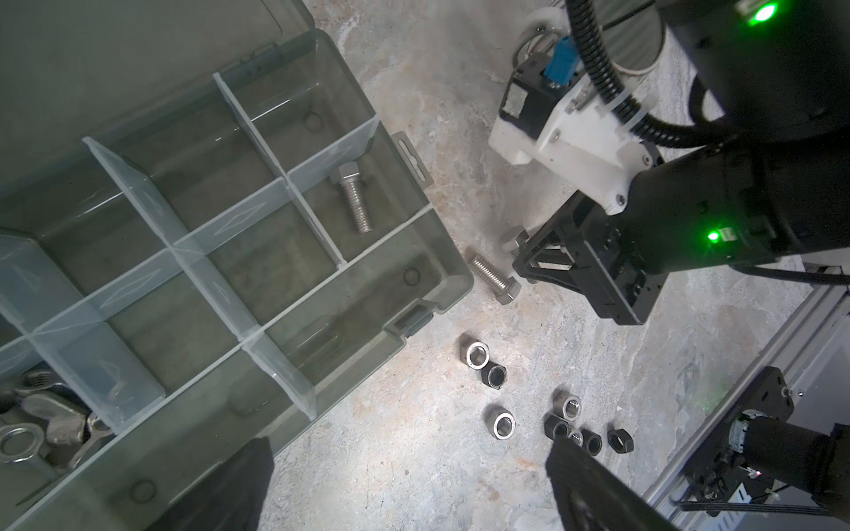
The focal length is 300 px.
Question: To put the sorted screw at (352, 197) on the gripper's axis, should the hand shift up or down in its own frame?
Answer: Move up.

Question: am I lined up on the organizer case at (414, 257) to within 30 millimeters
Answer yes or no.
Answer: Yes

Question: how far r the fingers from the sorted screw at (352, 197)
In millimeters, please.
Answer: About 186 millimeters.

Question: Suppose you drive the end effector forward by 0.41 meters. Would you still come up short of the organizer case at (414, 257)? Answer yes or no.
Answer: No

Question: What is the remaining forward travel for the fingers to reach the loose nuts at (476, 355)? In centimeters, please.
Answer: 15.8 centimeters from the fingertips.

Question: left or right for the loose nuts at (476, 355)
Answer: Pretty sure it's right.

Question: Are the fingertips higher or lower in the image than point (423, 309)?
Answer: The fingertips are lower in the image.

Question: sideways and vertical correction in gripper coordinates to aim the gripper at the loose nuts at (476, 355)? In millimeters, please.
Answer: It's 64 millimeters right and 97 millimeters down in the gripper's frame.

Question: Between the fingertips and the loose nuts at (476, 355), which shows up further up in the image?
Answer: In the image, the loose nuts at (476, 355) appears further up.

